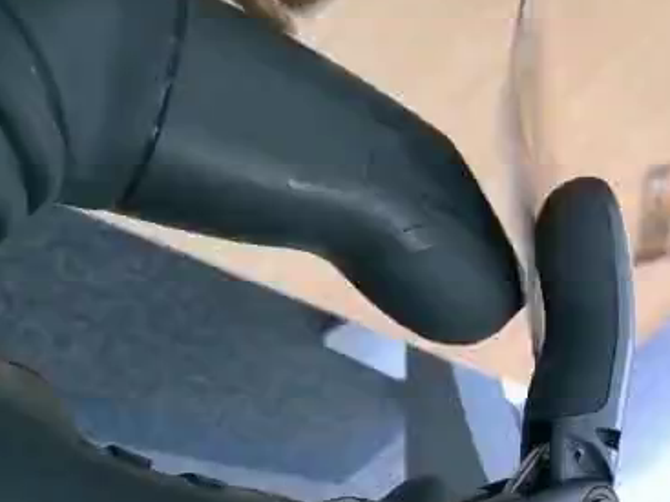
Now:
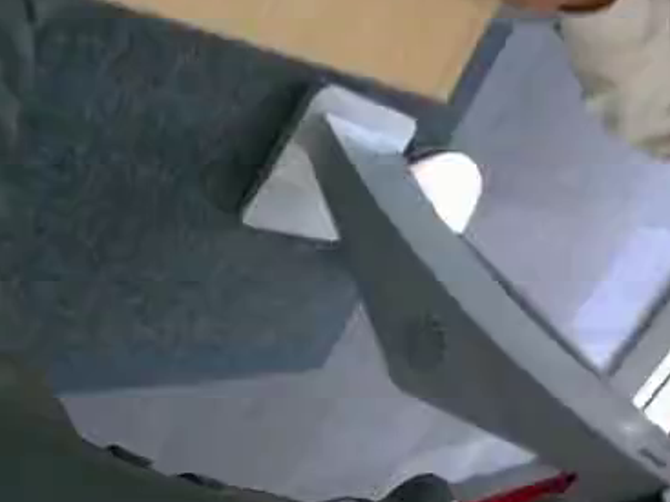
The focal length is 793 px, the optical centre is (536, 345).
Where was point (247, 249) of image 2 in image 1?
[317, 363]
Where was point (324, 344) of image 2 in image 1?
[355, 460]
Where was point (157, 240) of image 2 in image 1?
[242, 333]
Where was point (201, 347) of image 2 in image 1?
[240, 434]
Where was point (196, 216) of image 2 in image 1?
[285, 323]
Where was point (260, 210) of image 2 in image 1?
[344, 335]
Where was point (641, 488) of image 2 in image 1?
out of view
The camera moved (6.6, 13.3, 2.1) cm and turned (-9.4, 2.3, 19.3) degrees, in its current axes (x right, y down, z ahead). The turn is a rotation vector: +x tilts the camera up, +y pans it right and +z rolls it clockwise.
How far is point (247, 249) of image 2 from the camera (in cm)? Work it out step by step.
Same point in image 1: (317, 363)
Lens distortion: small
With the camera's turn undone = (317, 363) rotated by (9.4, -2.3, -19.3) degrees = (279, 312)
Shift in y = 312 - 249 = 63 px
Pixels from centre = 312 - 345 = -33 px
Depth = (focal length × move down - pixels from centre × move ahead) / shift = (793 × 13.3 - (-33) × 2.1) / 63 = (10546.9 - (-69.3)) / 63 = 10616.2 / 63 = 168.5 cm
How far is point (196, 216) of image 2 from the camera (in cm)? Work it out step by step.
Same point in image 1: (285, 323)
Lens distortion: small
With the camera's turn undone = (285, 323) rotated by (9.4, -2.3, -19.3) degrees = (233, 285)
Shift in y = 285 - 216 = 69 px
Pixels from centre = 285 - 345 = -60 px
Depth = (focal length × move down - pixels from centre × move ahead) / shift = (793 × 13.3 - (-60) × 2.1) / 69 = (10546.9 - (-126)) / 69 = 10672.9 / 69 = 154.7 cm
